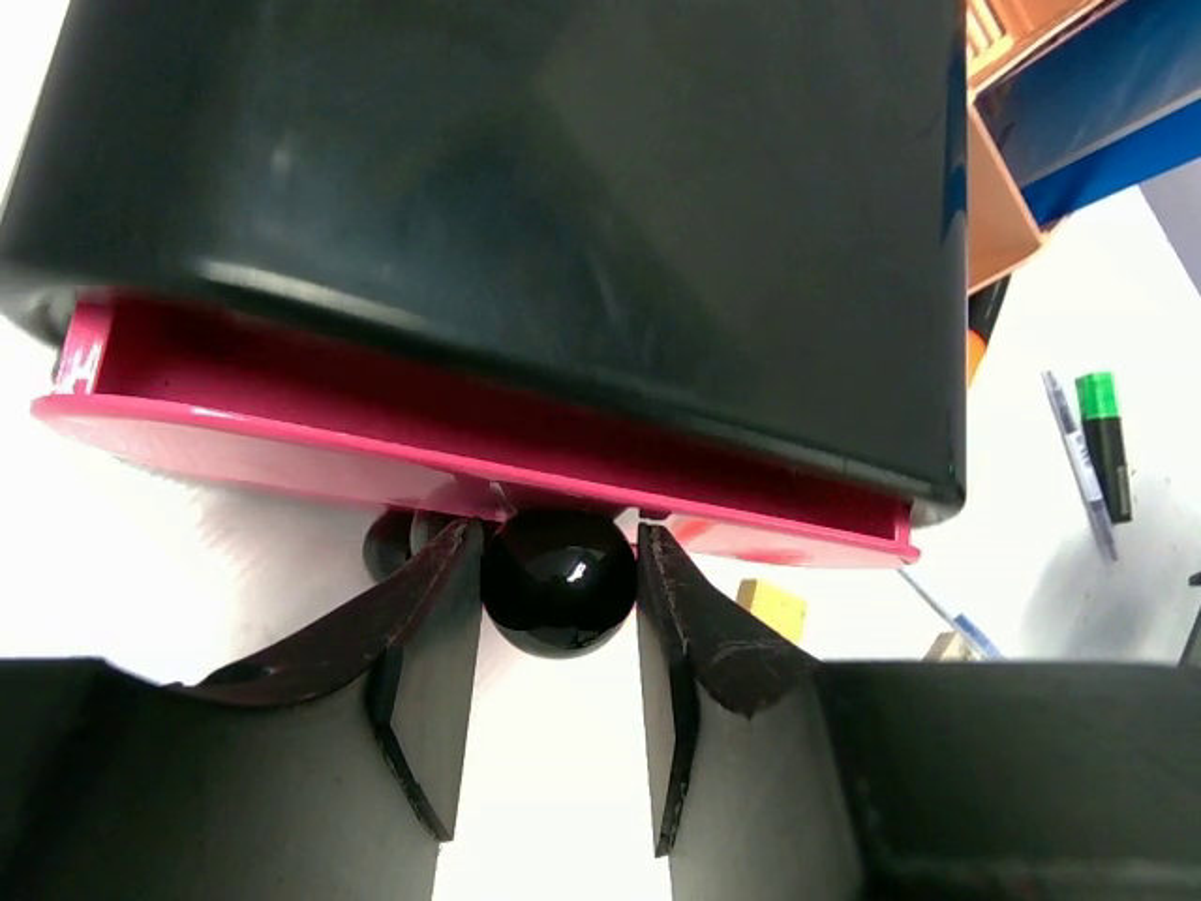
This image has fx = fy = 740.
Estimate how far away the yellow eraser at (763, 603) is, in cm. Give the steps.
True size ≈ 3.6 cm
Edge pixels: (737, 590), (802, 623)
Apparent size = √((802 − 737)² + (623 − 590)²) = 73 px
Distance = focal length × true size ÷ apparent size = 740 × 3.6 ÷ 73 = 36.5 cm
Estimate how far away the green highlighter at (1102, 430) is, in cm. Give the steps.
True size ≈ 10.3 cm
Edge pixels: (1093, 374), (1118, 522)
Apparent size = √((1118 − 1093)² + (522 − 374)²) = 150 px
Distance = focal length × true size ÷ apparent size = 740 × 10.3 ÷ 150 = 50.8 cm
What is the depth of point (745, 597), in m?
0.347
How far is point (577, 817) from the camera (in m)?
0.296
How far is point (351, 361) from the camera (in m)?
0.112
